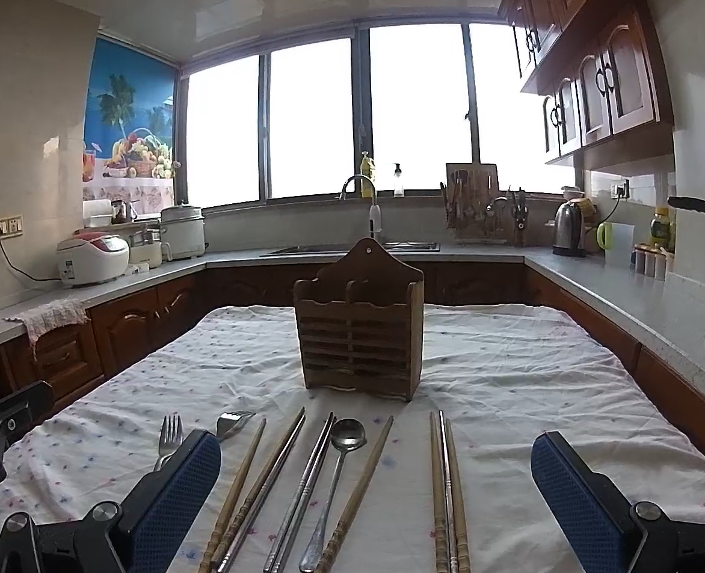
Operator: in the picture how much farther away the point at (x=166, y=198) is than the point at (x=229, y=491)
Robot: about 2.05 m
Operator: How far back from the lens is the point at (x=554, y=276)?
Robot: about 0.96 m
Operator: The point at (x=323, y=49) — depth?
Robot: about 2.10 m
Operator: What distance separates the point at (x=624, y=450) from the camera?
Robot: about 0.25 m
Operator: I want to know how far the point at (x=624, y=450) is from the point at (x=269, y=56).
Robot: about 2.72 m
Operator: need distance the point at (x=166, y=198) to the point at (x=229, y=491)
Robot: about 2.50 m
